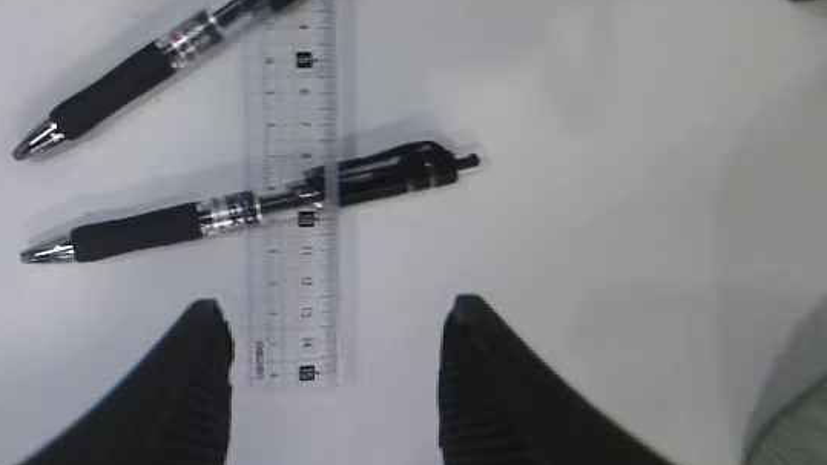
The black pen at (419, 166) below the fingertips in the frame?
No.
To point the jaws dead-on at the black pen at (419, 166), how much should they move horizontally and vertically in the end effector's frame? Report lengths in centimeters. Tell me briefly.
Move the gripper 3.1 cm right and 2.9 cm down.
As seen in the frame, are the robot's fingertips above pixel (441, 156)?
No.
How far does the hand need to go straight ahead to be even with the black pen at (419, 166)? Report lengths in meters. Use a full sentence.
Ignoring sideways offset, the black pen at (419, 166) is ahead of the fingertips along the tool axis by 0.121 m.
